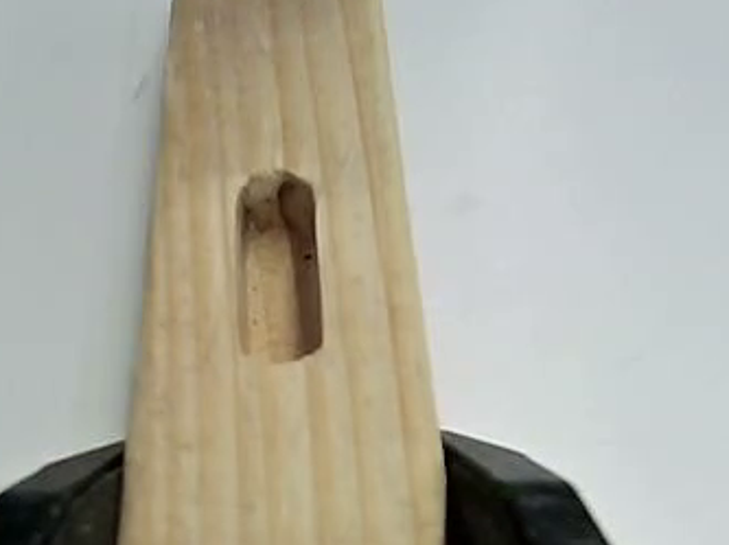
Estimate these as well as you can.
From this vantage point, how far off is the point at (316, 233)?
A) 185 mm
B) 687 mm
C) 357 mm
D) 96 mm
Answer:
D
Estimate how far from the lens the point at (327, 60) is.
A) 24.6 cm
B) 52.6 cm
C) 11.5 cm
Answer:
C
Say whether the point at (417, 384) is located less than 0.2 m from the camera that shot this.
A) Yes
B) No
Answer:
A
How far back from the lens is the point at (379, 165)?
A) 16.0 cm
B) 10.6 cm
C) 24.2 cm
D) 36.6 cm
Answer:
B
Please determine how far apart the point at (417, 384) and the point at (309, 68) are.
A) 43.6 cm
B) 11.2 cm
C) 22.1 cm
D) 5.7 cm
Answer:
D
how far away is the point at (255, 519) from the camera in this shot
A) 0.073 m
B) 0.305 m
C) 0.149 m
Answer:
A
